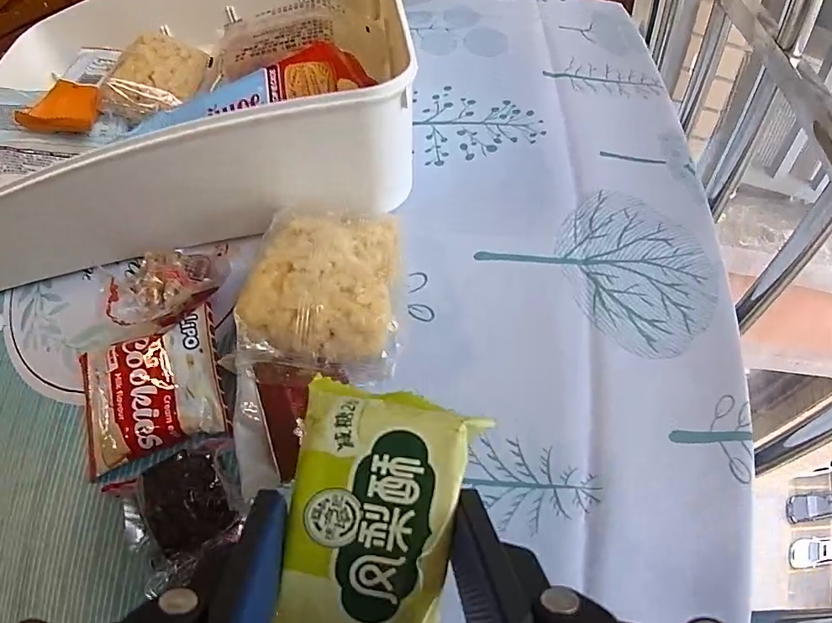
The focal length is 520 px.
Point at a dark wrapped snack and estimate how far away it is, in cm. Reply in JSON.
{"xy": [189, 505], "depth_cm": 19.5}
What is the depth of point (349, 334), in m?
0.19
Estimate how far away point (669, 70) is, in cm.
46.8
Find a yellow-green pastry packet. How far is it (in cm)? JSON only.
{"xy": [374, 539], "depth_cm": 10.9}
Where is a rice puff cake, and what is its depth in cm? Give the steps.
Position in the image: (319, 287)
Edges: (250, 273), (395, 295)
Size in the image = sqrt((395 - 250)^2 + (295 - 273)^2) = 147 px
True size: about 6.0 cm
Depth = focal length * true size / size in the image = 520 * 6.0 / 147 = 21.2 cm
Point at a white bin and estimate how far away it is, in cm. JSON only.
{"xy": [197, 203], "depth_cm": 23.3}
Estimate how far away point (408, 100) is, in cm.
19.1
